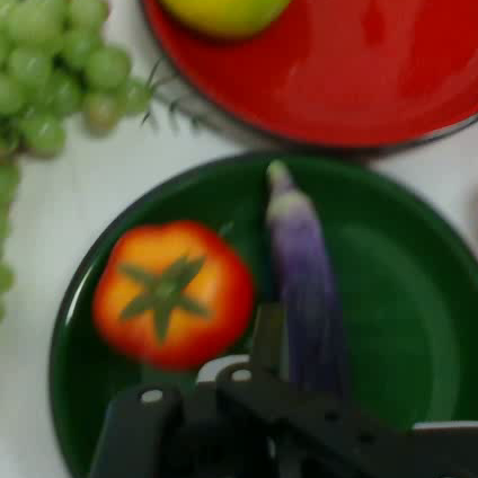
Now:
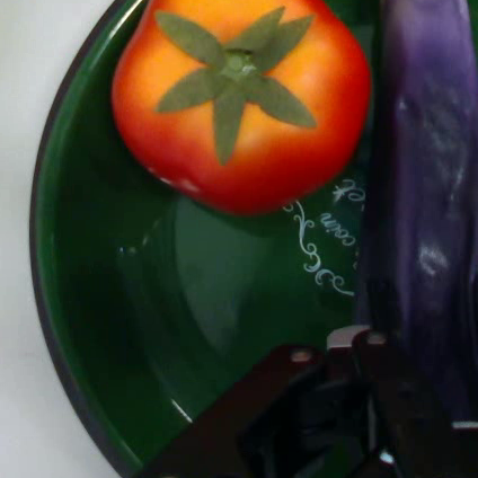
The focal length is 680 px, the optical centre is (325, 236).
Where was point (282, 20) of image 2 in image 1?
[188, 261]
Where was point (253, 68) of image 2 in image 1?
[173, 289]
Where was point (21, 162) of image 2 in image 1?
[37, 349]
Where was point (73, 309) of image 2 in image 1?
[75, 444]
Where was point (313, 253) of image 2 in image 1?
hidden
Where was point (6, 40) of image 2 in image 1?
[24, 270]
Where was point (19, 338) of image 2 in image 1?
[40, 468]
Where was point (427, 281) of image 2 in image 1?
hidden
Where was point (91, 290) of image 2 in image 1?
[86, 430]
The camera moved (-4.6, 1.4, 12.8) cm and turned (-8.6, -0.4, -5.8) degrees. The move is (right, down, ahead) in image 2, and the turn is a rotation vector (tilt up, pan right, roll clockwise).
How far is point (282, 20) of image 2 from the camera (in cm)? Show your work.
Same point in image 1: (188, 261)
Lens distortion: small
Corrected for the turn = (188, 261) rotated by (8.6, 0.4, 5.8) degrees = (195, 145)
Disparity in y = 145 − 20 = 125 px
Pixels from centre = 145 − 236 = -91 px
Depth = (focal length × move down − pixels from centre × move ahead) / disparity = (680 × 1.4 − (-91) × 12.8) / 125 = (952 − (-1164.8)) / 125 = 2116.8 / 125 = 16.9 cm
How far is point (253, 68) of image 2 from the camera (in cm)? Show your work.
Same point in image 1: (173, 289)
Lens distortion: small
Corrected for the turn = (173, 289) rotated by (8.6, 0.4, 5.8) degrees = (178, 171)
Disparity in y = 171 − 68 = 103 px
Pixels from centre = 171 − 236 = -65 px
Depth = (focal length × move down − pixels from centre × move ahead) / disparity = (680 × 1.4 − (-65) × 12.8) / 103 = (952 − (-832)) / 103 = 1784 / 103 = 17.3 cm
